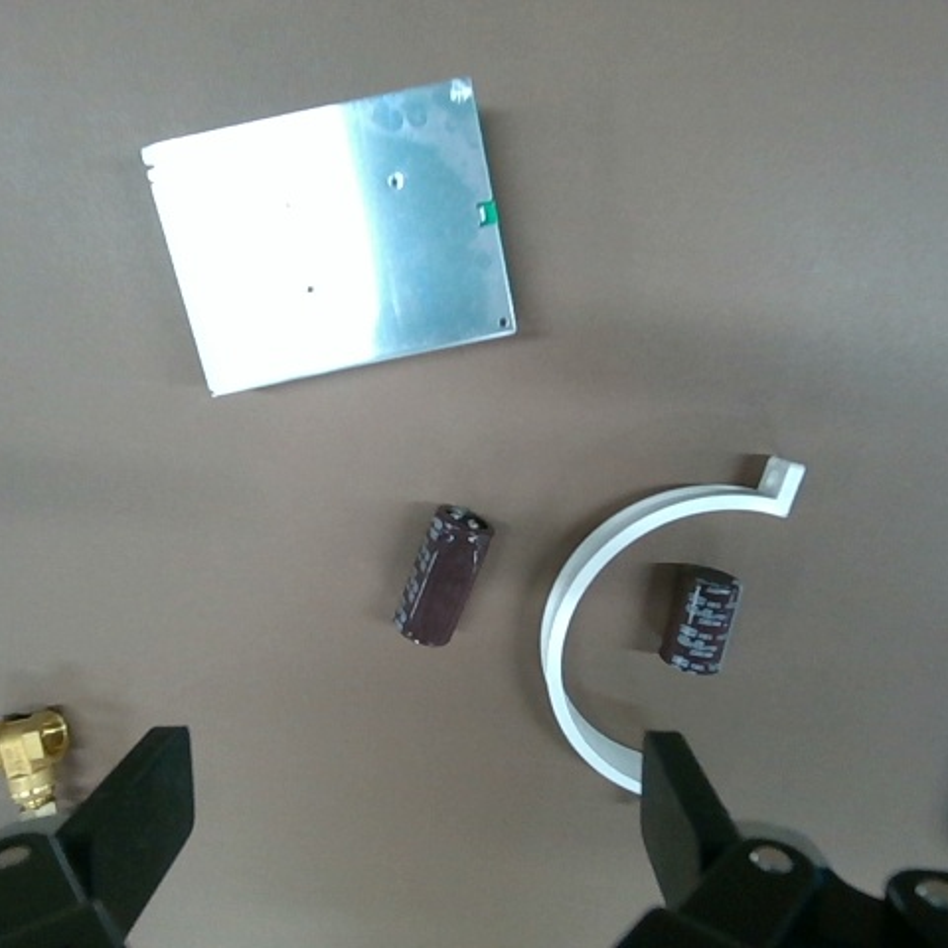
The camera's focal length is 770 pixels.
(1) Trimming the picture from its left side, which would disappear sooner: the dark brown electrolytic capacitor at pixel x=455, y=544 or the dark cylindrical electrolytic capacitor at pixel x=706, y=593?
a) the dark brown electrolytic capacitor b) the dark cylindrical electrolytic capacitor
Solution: a
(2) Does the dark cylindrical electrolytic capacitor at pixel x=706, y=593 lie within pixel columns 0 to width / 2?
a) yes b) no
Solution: b
